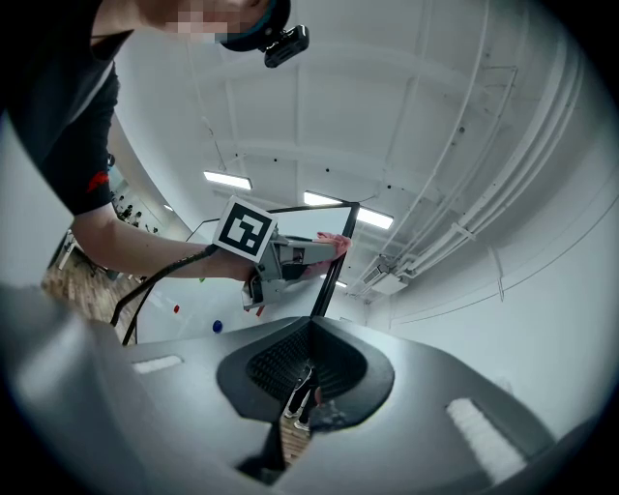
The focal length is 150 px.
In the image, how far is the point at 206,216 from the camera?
14.280ft

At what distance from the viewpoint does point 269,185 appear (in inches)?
131.22

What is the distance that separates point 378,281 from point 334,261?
3638 mm

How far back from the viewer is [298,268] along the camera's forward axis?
0.908 feet

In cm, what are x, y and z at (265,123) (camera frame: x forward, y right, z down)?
(214.4, -83.0, -215.3)

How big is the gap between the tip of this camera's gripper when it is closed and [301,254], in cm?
13.0

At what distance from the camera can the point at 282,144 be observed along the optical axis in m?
2.40

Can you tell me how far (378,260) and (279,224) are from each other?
351.0cm

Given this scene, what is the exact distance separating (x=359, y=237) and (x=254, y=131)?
317.3 centimetres

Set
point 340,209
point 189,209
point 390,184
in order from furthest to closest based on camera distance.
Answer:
point 189,209, point 390,184, point 340,209

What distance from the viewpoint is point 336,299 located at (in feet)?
17.72

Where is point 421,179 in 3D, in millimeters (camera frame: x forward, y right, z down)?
(1844, 1709, -972)

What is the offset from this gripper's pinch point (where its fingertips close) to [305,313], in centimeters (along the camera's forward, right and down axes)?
(13.4, -0.4, 7.4)

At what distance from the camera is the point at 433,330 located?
5.724 feet

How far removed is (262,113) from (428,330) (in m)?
4.75

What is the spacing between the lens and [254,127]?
225.9 centimetres

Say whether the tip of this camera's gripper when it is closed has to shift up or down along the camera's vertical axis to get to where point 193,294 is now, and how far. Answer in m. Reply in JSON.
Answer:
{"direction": "down", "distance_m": 0.131}

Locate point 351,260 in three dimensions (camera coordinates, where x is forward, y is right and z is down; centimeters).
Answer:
(424.6, 120.6, 56.2)

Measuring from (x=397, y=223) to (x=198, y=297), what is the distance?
10.435 ft

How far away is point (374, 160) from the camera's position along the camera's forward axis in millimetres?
2018

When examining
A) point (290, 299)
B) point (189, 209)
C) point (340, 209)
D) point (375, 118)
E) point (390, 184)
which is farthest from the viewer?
point (189, 209)

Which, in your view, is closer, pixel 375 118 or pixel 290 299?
pixel 290 299

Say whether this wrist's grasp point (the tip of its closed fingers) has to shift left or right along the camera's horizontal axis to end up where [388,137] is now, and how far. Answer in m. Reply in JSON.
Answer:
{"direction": "right", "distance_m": 1.109}

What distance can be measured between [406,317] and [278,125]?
467.7 centimetres

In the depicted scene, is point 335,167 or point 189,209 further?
point 189,209

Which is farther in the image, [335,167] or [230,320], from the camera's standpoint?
[335,167]

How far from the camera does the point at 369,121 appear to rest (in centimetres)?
160.8
